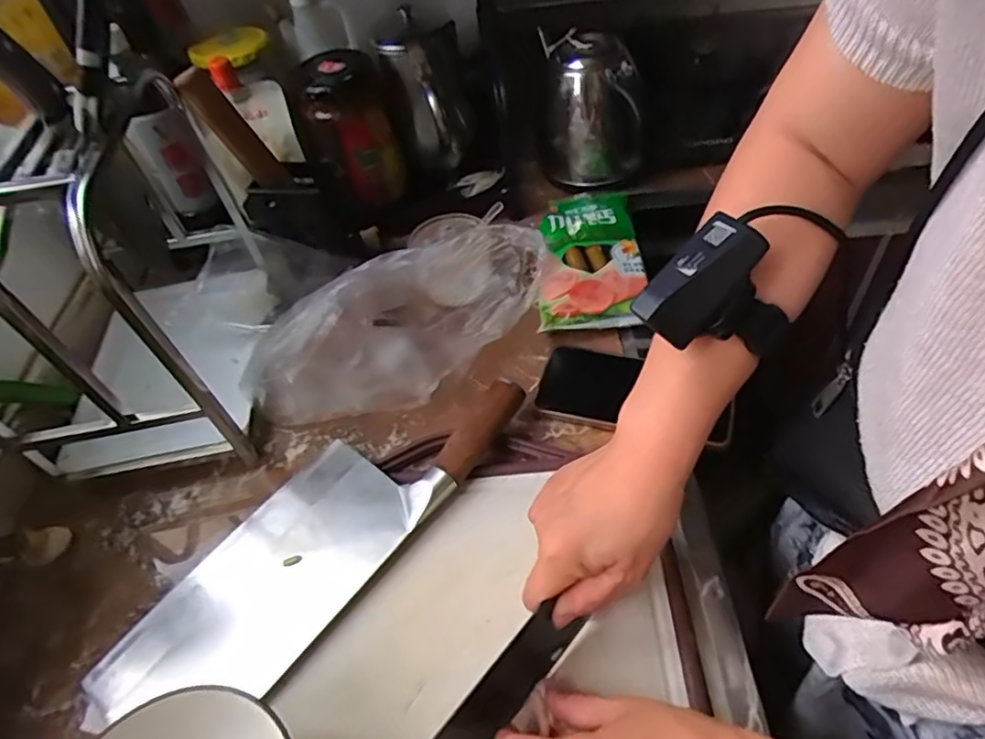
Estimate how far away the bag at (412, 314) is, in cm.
51.6
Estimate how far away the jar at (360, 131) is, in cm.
65.0
